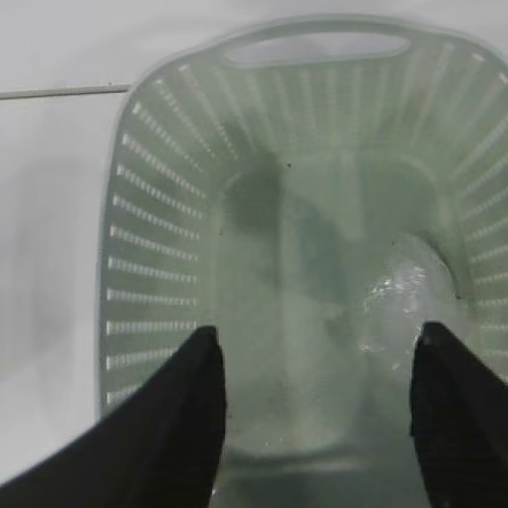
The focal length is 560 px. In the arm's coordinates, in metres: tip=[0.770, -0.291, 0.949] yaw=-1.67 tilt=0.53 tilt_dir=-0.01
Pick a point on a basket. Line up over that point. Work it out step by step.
Basket: pixel (137, 198)
Spot straight below the gripper: (328, 307)
Error right in the image ≈ -0.074 m
Error up in the image ≈ 0.046 m
Image right, in the arm's axes = (cos(yaw), sin(yaw)) = (cos(-1.67), sin(-1.67)) = (-0.099, -0.995)
Image up, in the arm's axes = (-sin(yaw), cos(yaw)) = (0.995, -0.099)
Move = error right × image right + error up × image up = -0.074 × (-0.099, -0.995) + 0.046 × (0.995, -0.099) = (0.053, 0.069) m
New position = tip + move = (0.770, -0.291) + (0.053, 0.069) = (0.823, -0.222) m
Length of the move = √(0.053² + 0.069²) = 0.087 m
Lined up to begin with (within 0.02 m)? 0.087 ≥ 0.02, so no
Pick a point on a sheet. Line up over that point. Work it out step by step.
Sheet: pixel (411, 296)
Spot straight below the gripper: (328, 307)
Error right in the image ≈ 0.041 m
Error up in the image ≈ 0.005 m
Image right, in the arm's axes = (cos(yaw), sin(yaw)) = (cos(-1.67), sin(-1.67)) = (-0.099, -0.995)
Image up, in the arm's axes = (-sin(yaw), cos(yaw)) = (0.995, -0.099)
Move = error right × image right + error up × image up = 0.041 × (-0.099, -0.995) + 0.005 × (0.995, -0.099) = (0.001, -0.041) m
New position = tip + move = (0.770, -0.291) + (0.001, -0.041) = (0.771, -0.332) m
Length of the move = √(0.001² + (-0.041)²) = 0.041 m
Lined up to begin with (within 0.02 m)? 0.041 ≥ 0.02, so no
